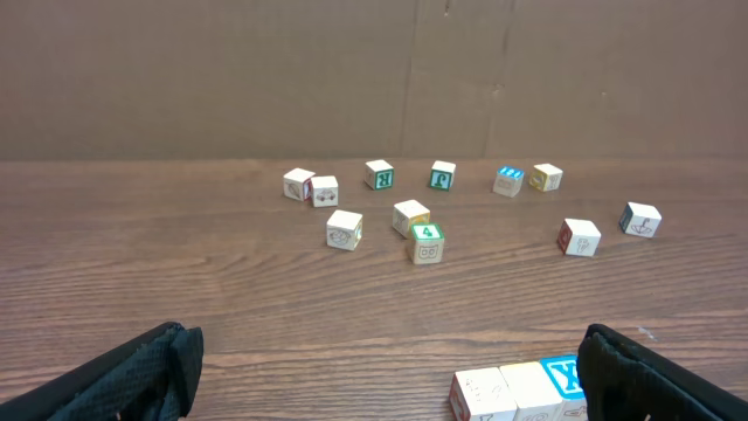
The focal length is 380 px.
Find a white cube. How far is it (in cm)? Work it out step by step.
Location: (580, 235)
Edges: (577, 255), (581, 220)
Apparent size = √((581 - 577)² + (255 - 220)²) = 35 px
True size ≈ 3.9 cm
Depth = focal length × true size / apparent size = 380 × 3.9 / 35 = 42.3 cm
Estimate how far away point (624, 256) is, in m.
0.424
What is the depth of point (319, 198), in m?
0.471
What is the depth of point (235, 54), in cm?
54.1
